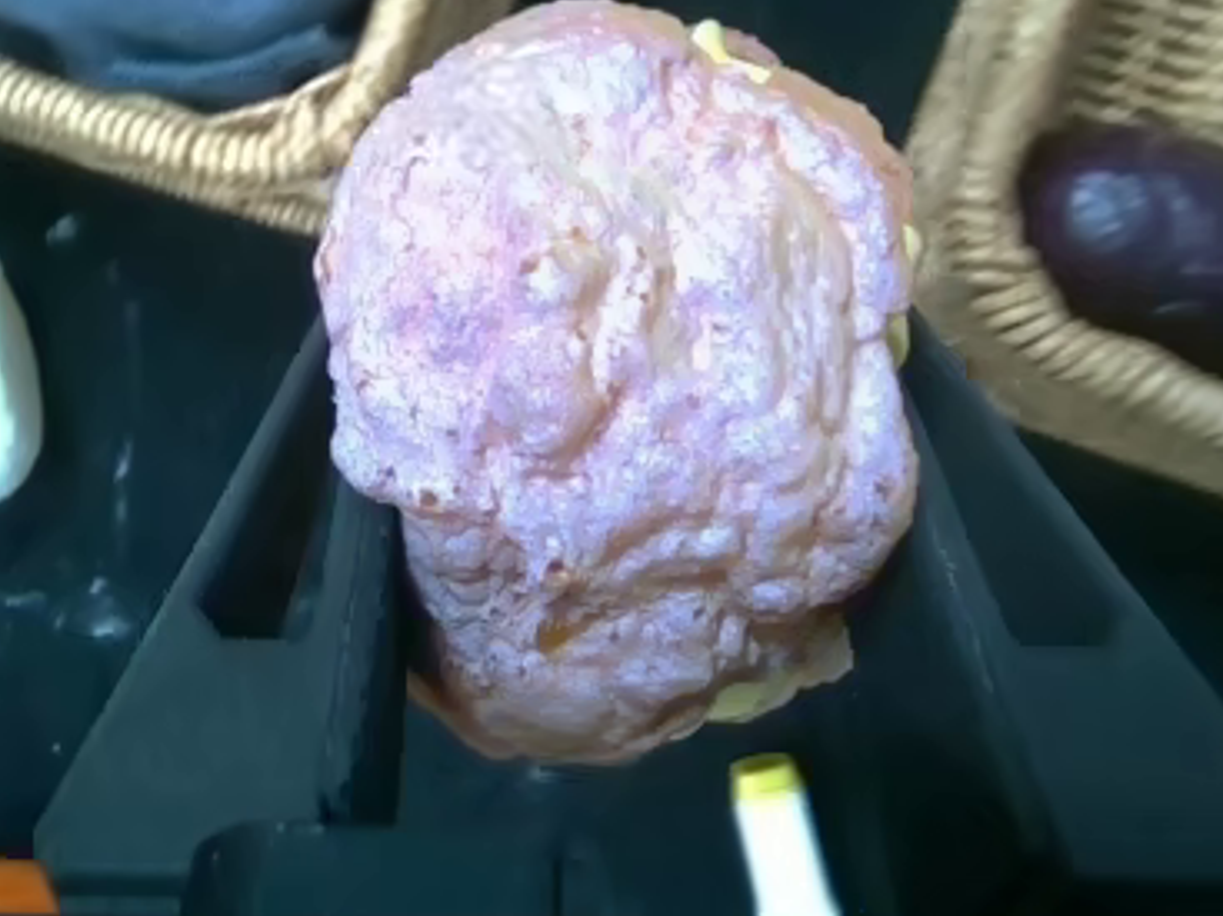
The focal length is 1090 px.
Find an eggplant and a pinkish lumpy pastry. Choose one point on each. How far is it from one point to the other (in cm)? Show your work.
Eggplant: at (1218, 258), depth ≈ 17.6 cm
Pinkish lumpy pastry: at (618, 268), depth ≈ 7.9 cm
Gap across the image ≈ 10.6 cm
Depth gap = 17.6 - 7.9 = 9.7 cm
Total distance = sqrt(gap across the image^2 + depth gap^2) = sqrt(10.6^2 + 9.7^2) = 14.4 cm
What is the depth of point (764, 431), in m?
0.079
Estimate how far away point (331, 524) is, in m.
0.084
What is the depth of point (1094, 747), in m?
0.066
